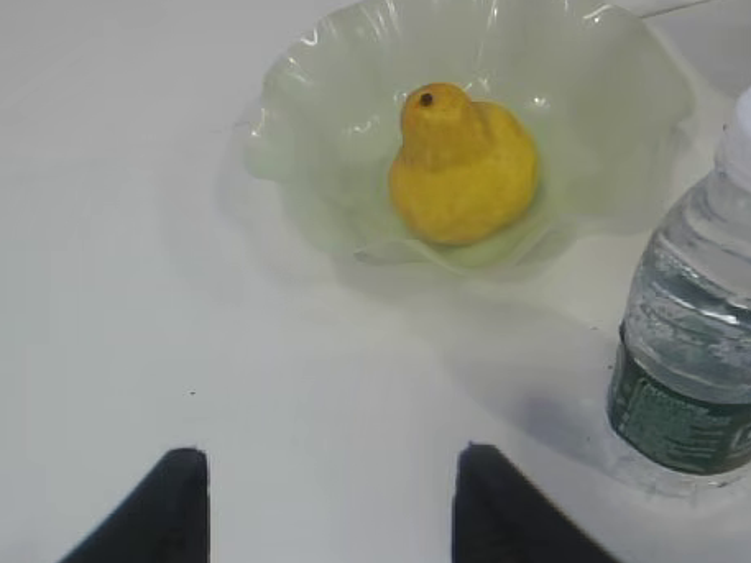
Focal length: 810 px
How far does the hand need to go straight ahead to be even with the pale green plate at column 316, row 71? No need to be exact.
38cm
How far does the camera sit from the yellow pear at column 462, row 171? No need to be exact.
38cm
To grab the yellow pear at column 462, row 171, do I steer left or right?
Right
